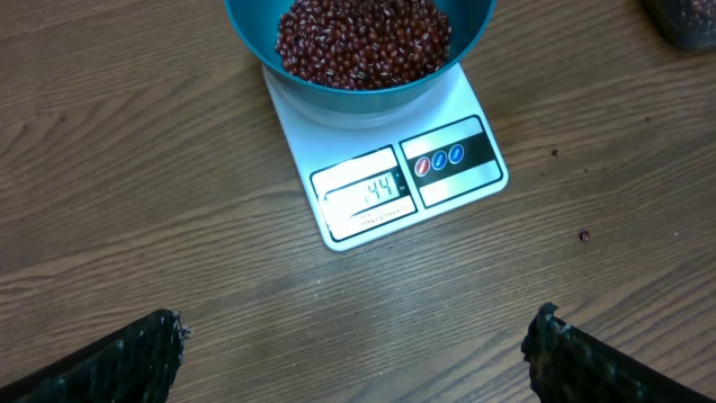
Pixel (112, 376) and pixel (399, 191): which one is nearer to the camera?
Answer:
pixel (112, 376)
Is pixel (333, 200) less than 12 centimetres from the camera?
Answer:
no
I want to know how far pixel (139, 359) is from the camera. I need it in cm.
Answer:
8.0 centimetres
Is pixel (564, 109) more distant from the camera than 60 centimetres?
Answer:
no
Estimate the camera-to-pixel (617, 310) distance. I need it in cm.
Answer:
27.5 centimetres
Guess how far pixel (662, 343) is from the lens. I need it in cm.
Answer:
27.0 centimetres
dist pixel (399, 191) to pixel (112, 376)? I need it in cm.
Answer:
22.5 centimetres
